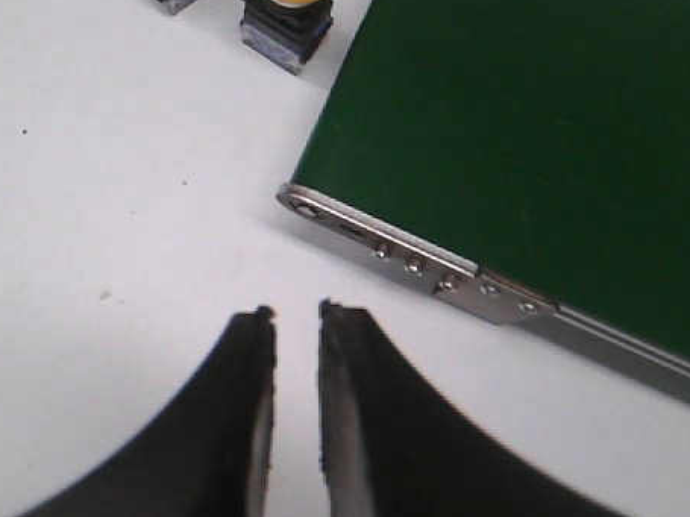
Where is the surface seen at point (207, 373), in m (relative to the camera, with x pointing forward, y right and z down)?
(0.102, -0.019, 0.016)

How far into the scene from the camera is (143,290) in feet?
1.104

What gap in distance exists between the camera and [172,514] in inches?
2.52

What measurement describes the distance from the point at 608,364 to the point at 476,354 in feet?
0.206

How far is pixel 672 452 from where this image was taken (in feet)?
1.192

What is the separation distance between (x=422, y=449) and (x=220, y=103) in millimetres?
300

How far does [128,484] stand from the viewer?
0.229ft

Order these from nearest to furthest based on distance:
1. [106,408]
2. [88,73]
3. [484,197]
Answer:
[484,197] < [106,408] < [88,73]

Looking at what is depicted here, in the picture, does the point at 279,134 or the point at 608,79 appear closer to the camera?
the point at 608,79

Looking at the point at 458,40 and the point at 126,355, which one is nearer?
the point at 458,40

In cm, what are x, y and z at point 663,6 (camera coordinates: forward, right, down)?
(31.9, 13.5, -10.7)

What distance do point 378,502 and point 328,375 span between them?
1.51 inches

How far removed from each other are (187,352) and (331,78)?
5.89 inches

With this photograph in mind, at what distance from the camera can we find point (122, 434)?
12.83 inches

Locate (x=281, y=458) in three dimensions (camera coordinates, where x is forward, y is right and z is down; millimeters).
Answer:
(335, -28, 87)

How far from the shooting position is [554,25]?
311 mm

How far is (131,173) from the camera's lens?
13.53 inches

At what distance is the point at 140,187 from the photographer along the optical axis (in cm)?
34.3

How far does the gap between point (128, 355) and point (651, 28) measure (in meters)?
0.266

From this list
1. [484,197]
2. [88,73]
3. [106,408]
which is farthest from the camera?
[88,73]

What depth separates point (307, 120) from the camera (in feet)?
1.181

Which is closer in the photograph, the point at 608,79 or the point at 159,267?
the point at 608,79
